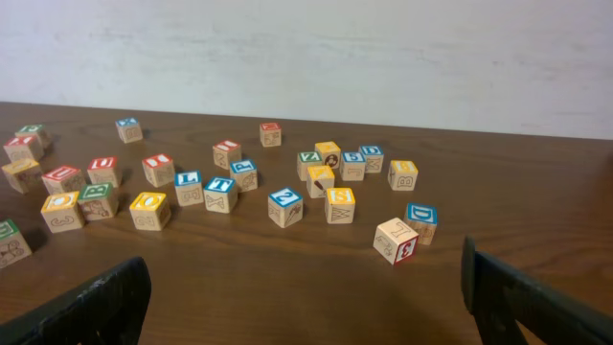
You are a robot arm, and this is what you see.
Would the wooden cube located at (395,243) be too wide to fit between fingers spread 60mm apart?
no
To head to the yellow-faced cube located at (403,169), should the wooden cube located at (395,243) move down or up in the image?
up
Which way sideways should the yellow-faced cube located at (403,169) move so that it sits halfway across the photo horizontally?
left
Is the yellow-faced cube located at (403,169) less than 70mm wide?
yes
